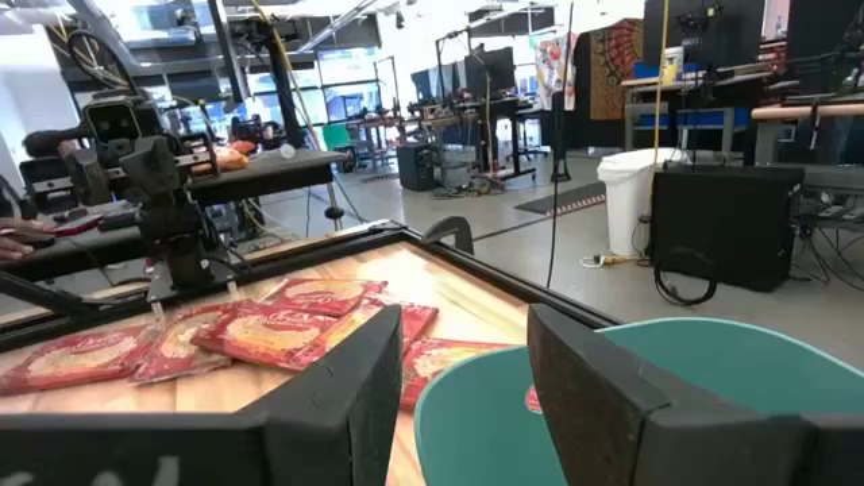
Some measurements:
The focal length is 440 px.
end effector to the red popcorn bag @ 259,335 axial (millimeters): 324
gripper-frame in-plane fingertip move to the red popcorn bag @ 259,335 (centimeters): 20.1 to the left, 21.0 down
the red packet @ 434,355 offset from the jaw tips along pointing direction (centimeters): 28.2
